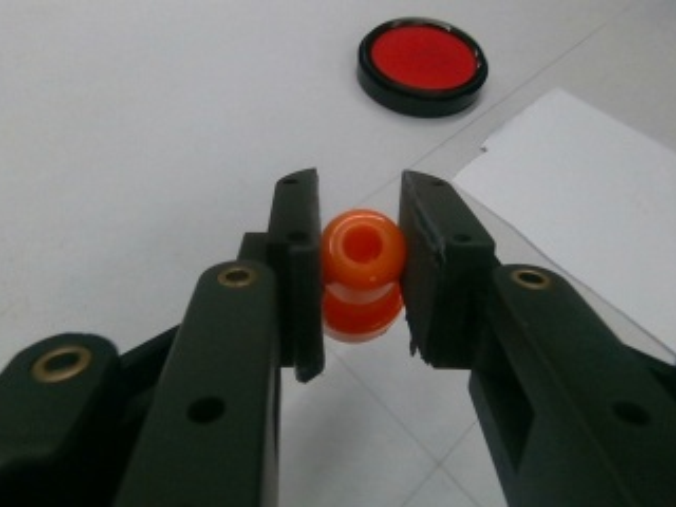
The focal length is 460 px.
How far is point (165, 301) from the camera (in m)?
0.172
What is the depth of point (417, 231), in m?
0.097
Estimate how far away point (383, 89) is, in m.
0.228
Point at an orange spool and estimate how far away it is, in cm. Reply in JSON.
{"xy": [362, 239], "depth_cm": 10.5}
